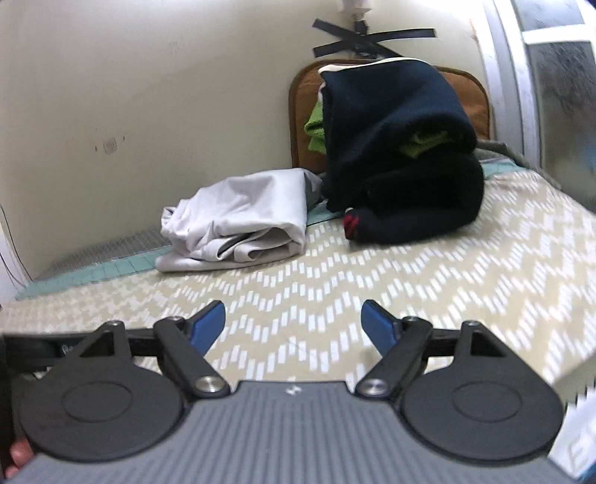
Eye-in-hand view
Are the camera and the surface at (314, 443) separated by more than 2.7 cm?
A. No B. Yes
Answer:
B.
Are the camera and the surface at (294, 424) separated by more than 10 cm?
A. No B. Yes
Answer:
A.
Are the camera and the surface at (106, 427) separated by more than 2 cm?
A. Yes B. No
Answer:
A.
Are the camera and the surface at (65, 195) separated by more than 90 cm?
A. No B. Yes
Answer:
A.
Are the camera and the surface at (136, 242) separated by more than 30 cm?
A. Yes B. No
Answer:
A.
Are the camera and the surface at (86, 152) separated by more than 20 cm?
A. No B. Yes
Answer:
B.
